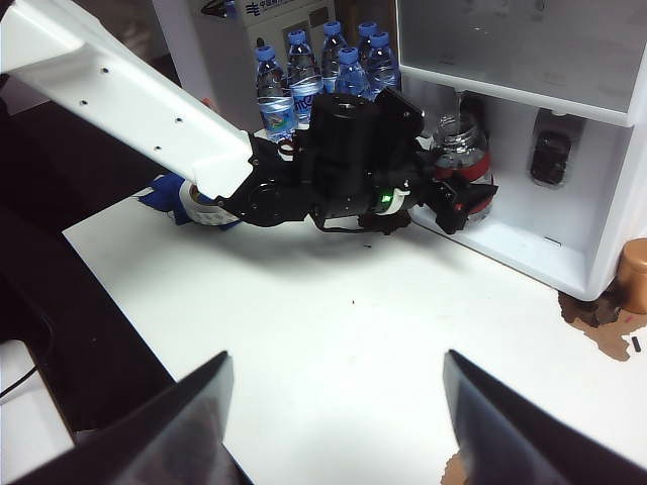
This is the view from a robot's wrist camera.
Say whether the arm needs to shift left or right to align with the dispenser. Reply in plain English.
Horizontally, the dispenser is offset from the gripper to the right.
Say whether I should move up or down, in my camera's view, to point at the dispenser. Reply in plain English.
In the camera picture, the jaws need to travel toward the dispenser by going up.
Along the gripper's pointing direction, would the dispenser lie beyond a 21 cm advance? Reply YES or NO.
YES.
